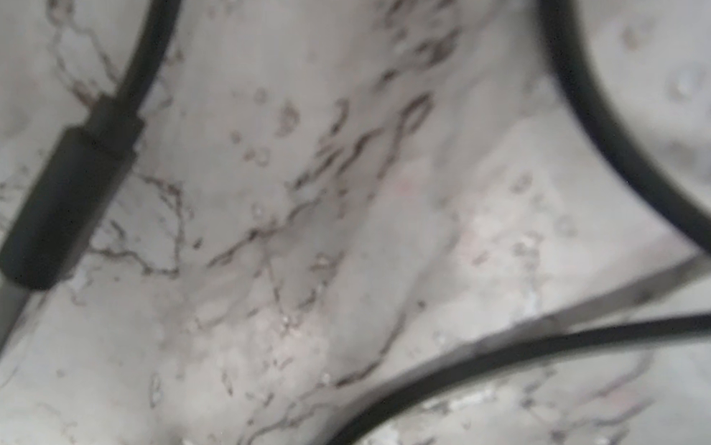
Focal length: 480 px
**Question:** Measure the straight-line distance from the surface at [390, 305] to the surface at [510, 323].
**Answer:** approximately 18 mm

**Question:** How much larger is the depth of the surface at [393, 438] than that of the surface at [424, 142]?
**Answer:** approximately 27 mm

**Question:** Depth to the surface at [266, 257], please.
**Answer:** approximately 70 mm

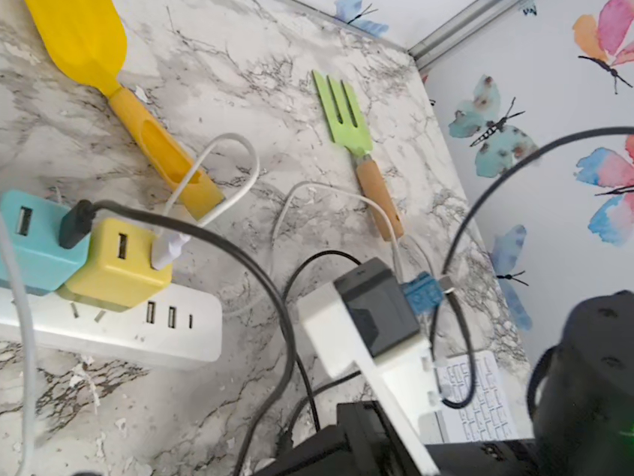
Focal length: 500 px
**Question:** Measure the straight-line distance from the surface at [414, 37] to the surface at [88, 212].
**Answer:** approximately 719 mm

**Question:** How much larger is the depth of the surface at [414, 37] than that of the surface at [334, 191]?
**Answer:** approximately 301 mm

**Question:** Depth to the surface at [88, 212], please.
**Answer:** approximately 198 mm

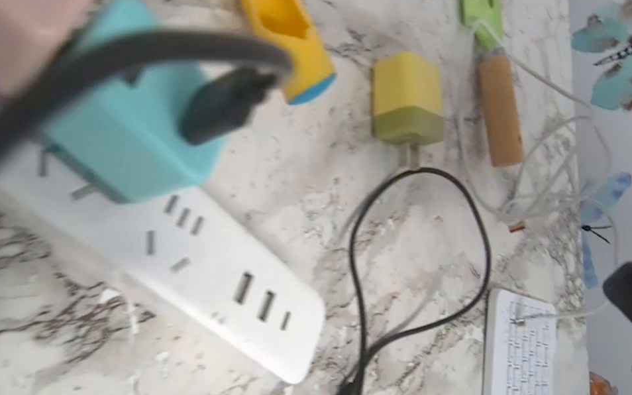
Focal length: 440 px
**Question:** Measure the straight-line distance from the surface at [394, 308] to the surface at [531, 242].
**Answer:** approximately 250 mm

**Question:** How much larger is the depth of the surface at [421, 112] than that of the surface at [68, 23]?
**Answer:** approximately 207 mm

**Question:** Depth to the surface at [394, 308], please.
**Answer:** approximately 301 mm

